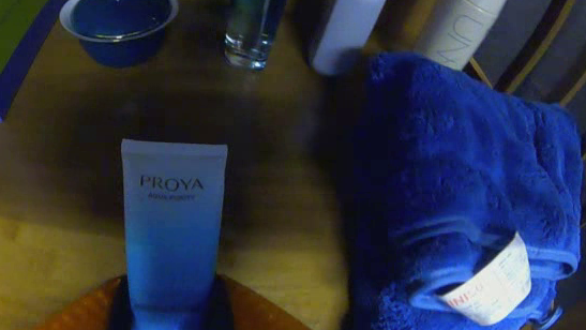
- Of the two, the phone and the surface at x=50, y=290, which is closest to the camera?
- Not in the image.
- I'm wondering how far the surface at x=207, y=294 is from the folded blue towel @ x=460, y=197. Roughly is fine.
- 101 millimetres.
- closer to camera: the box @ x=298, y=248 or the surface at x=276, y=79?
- Not found.
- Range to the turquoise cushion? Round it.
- Not in this picture.
